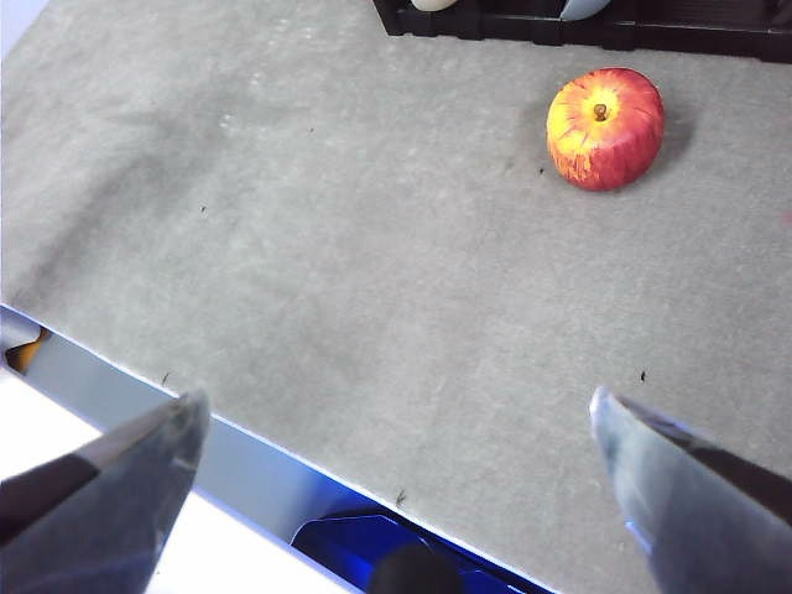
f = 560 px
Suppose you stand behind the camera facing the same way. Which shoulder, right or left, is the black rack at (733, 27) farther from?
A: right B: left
B
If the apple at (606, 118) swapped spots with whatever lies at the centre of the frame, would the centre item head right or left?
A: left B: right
B
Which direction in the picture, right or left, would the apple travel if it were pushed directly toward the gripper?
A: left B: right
A
